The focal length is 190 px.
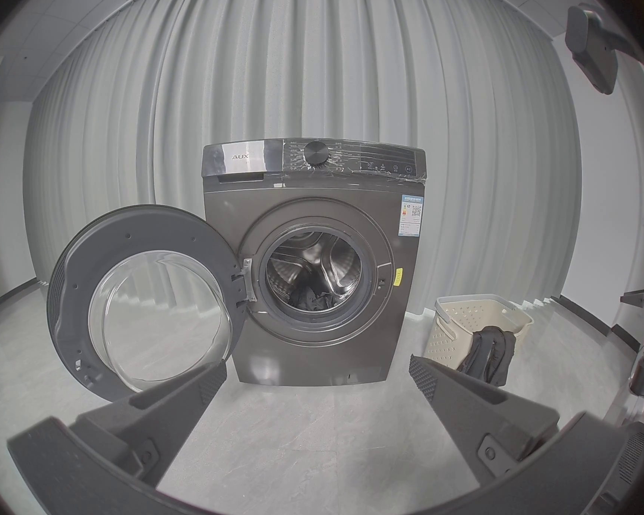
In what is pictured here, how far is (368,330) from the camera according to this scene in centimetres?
59.9

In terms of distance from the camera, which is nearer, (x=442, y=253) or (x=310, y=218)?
(x=310, y=218)

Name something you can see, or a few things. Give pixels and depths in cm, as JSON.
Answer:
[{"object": "machine", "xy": [314, 263], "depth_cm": 83.3}]

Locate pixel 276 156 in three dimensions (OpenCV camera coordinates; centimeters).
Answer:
(-10.9, -24.4, 42.9)

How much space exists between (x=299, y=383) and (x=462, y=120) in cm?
154.4

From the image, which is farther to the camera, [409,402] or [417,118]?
[417,118]

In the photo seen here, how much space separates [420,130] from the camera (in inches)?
35.40

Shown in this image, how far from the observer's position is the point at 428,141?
0.90m

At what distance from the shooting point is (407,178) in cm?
45.4

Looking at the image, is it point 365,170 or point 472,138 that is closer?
point 365,170

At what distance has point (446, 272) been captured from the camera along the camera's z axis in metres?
1.09

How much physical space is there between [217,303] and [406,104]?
117.2cm

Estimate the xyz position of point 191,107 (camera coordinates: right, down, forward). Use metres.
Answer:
(-0.703, -0.832, 0.763)

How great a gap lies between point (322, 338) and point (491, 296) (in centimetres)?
78.5

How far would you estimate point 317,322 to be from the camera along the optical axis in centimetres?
59.2

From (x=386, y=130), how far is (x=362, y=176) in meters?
0.69

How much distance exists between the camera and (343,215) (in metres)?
0.49

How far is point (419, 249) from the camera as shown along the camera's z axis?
1074 millimetres
